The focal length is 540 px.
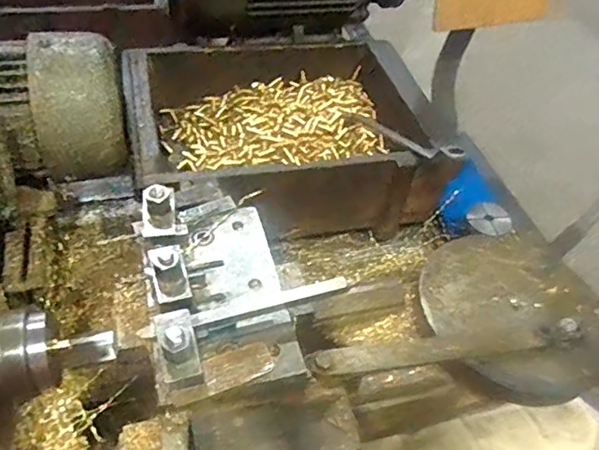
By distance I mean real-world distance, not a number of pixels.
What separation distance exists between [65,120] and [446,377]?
1.559 ft

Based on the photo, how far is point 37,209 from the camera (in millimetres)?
660

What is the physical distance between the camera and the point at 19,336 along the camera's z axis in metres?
0.36

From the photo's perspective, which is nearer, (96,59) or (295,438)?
(295,438)

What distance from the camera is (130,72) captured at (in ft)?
2.54

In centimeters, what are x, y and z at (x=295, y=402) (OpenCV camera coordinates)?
(-0.4, 14.6, 44.7)

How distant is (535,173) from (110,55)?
2324mm

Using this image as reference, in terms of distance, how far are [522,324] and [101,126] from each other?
0.49 meters

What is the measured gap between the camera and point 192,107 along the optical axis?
881mm

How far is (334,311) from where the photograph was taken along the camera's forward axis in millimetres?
559

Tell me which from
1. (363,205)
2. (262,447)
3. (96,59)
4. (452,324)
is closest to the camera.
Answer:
(262,447)

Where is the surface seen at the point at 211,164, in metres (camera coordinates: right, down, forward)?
(-0.129, -0.088, 0.789)

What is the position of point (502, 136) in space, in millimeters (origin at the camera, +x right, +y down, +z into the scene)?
(945, -411, 2523)

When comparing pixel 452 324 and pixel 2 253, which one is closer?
pixel 452 324

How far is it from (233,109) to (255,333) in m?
0.50

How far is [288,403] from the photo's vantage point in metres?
0.45

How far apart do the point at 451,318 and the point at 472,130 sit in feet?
7.32

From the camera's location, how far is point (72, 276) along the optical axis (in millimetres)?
702

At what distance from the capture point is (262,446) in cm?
41.5

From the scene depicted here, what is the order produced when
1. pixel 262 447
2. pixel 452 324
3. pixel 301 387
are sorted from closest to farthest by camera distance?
pixel 262 447, pixel 301 387, pixel 452 324

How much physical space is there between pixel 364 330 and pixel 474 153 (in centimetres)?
45.3

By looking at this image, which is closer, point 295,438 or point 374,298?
point 295,438

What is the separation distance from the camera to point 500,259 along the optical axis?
1.927ft
